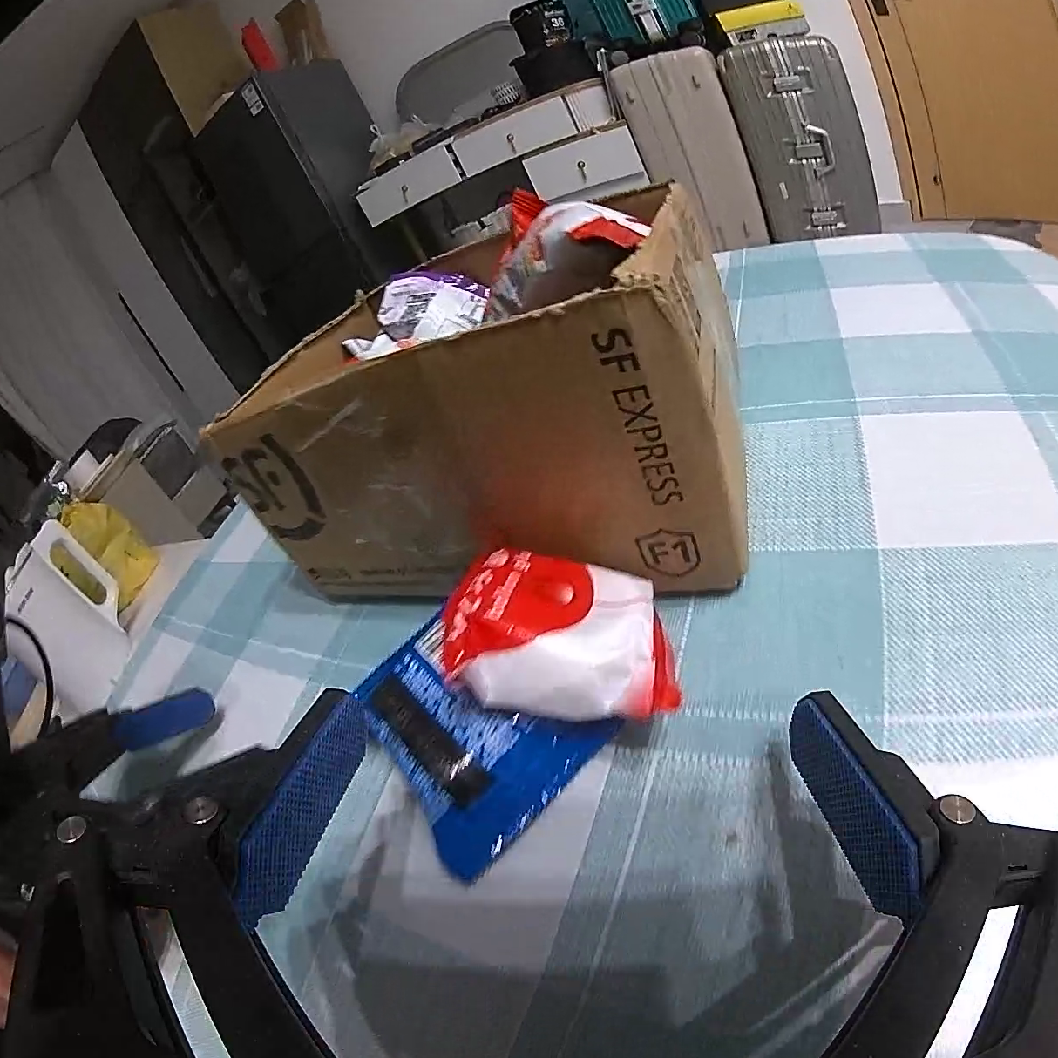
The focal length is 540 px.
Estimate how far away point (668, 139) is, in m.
1.277
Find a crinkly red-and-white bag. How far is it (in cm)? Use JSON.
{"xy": [563, 637], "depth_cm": 14.1}
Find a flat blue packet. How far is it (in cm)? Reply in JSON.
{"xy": [483, 759], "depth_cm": 14.6}
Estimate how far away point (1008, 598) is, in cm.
13.4
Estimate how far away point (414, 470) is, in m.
0.172
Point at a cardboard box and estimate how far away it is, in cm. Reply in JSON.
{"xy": [518, 437], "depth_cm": 15.0}
